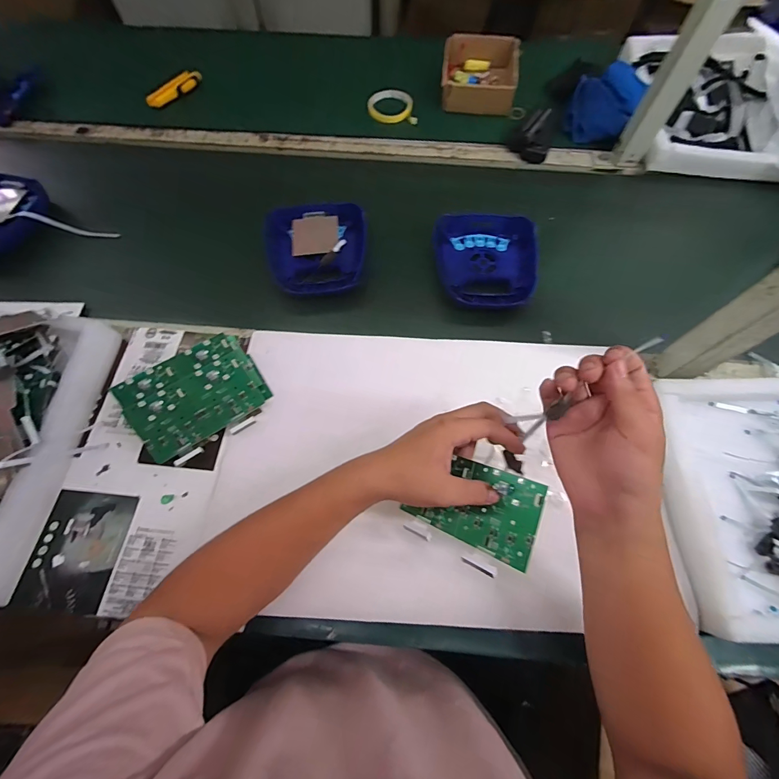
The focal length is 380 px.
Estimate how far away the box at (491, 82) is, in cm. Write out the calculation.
Edge pixels: (480, 34), (480, 115)
Physical size ≈ 16.8 cm
Size in pixels = 115 - 34 = 81 px
Distance from the camera = focal length * physical size / size in pixels = 380 * 16.8 / 81 = 78.8 cm
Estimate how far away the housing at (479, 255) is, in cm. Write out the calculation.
Edge pixels: (434, 260), (538, 260)
Physical size ≈ 16.8 cm
Size in pixels = 538 - 434 = 104 px
Distance from the camera = focal length * physical size / size in pixels = 380 * 16.8 / 104 = 61.4 cm
